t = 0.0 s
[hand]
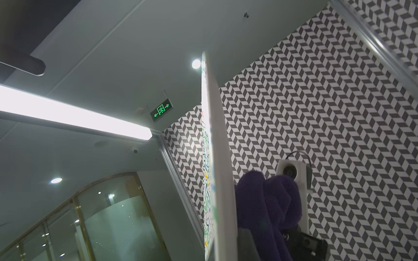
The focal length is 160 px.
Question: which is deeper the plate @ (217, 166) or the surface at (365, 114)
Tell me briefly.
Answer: The surface at (365, 114) is further.

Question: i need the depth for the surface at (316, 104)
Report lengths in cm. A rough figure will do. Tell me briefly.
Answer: About 64 cm from the camera.

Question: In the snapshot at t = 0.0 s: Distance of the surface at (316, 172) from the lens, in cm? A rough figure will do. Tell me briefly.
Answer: I'd estimate 59 cm.

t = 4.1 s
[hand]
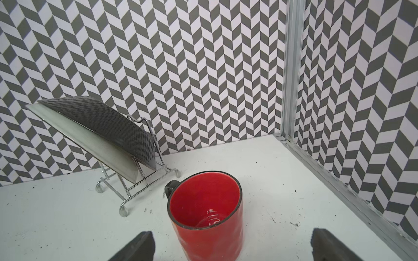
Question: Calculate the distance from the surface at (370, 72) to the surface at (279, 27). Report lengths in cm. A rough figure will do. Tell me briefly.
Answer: Straight line: 24 cm.

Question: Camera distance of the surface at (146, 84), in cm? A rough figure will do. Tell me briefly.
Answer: 43 cm, roughly.

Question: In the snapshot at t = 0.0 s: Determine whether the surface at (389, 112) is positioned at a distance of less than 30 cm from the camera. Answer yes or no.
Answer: No

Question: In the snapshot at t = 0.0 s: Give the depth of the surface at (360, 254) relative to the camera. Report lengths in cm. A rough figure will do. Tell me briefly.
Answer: Maybe 50 cm.

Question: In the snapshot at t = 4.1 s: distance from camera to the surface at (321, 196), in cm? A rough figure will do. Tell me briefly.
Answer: 28 cm.

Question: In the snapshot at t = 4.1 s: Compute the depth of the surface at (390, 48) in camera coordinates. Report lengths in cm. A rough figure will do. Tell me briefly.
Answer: Roughly 23 cm from the viewpoint.

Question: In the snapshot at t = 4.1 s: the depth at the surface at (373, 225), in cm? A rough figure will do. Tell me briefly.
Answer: 23 cm.

